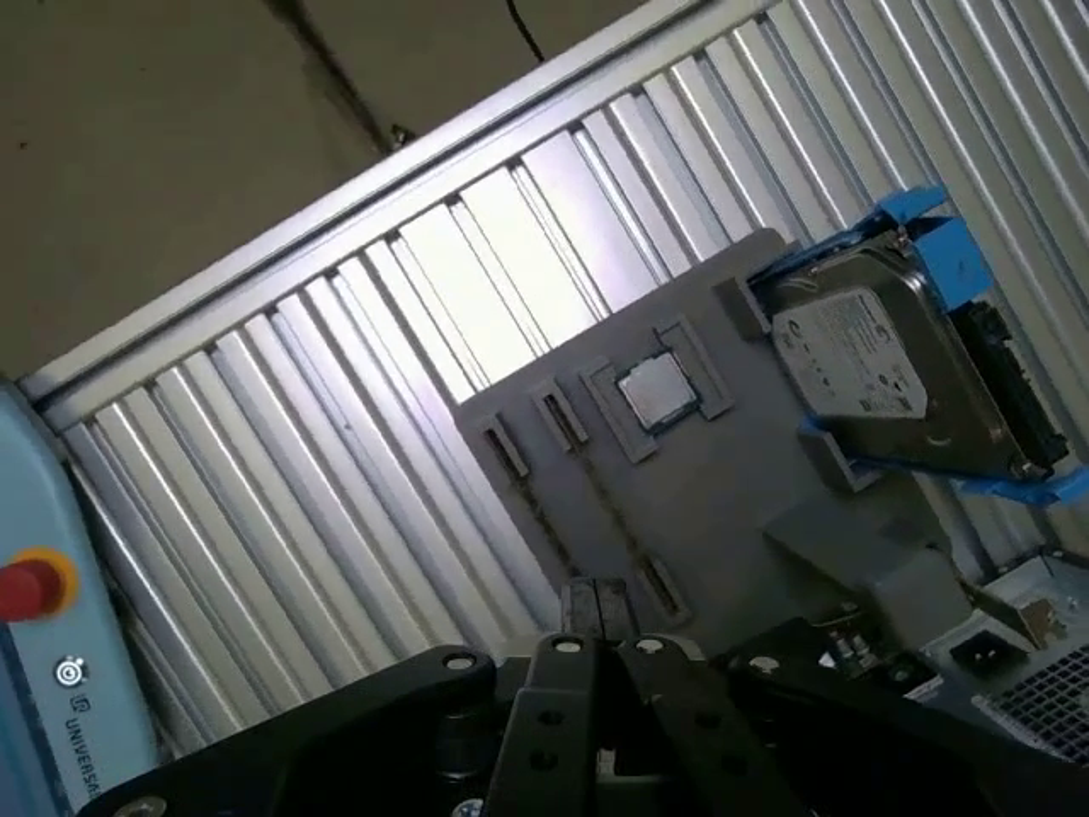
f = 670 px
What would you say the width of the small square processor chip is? Close to 3.2 cm.
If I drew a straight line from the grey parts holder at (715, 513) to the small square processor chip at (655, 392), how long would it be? approx 7.6 cm
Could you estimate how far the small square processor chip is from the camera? The camera is 35.7 cm from the small square processor chip.
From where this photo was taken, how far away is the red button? 32.7 cm.
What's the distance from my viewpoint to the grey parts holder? The depth is 37.1 cm.
